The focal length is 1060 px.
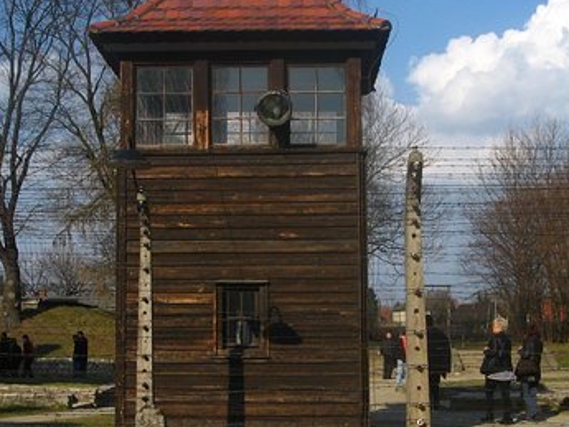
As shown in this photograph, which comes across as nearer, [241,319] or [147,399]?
[147,399]

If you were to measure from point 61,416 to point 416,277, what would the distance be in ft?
39.7

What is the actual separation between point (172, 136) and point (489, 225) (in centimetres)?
2154

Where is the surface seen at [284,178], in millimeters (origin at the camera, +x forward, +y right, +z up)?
(13753, -2, 447)

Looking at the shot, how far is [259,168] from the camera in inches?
542

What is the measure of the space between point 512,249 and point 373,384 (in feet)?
50.5

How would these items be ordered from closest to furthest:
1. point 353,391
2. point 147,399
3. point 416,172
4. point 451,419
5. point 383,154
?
point 416,172, point 147,399, point 353,391, point 451,419, point 383,154

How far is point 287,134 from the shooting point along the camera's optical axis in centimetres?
1385

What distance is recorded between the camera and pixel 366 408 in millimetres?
13473

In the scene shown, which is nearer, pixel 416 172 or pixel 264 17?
pixel 416 172

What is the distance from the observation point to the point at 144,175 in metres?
13.7

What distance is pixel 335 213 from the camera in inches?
538

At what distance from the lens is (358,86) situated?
45.5ft

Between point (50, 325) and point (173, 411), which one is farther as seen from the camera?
point (50, 325)

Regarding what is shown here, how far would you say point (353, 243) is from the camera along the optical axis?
44.7 ft

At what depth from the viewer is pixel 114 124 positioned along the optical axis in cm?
3817

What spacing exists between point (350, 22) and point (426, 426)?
21.8 ft

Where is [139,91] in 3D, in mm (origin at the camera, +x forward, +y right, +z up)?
(13950, -1914, 1609)

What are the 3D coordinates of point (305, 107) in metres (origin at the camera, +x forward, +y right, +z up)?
(13.98, 0.28, 1.38)

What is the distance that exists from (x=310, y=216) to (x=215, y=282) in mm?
1498

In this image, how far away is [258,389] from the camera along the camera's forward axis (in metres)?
13.5

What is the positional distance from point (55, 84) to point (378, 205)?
81.2ft

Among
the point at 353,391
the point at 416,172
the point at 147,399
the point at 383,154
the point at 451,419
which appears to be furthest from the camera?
the point at 383,154
